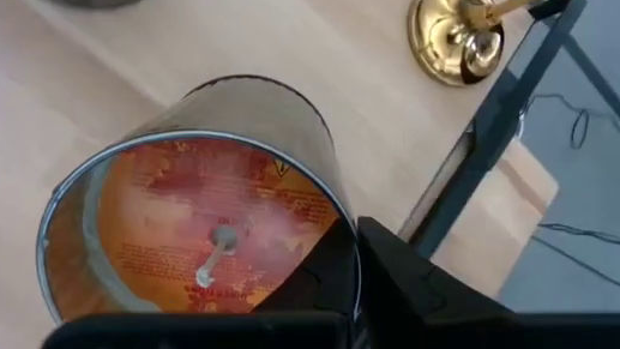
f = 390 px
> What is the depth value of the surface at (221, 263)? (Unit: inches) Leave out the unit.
5.0
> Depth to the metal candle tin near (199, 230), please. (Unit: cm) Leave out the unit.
12.7
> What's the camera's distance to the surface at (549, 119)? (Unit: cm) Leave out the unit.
148.1
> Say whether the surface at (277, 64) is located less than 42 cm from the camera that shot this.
yes
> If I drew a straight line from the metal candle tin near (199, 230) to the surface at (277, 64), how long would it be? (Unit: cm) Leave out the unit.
10.7
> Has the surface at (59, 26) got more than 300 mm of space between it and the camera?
no
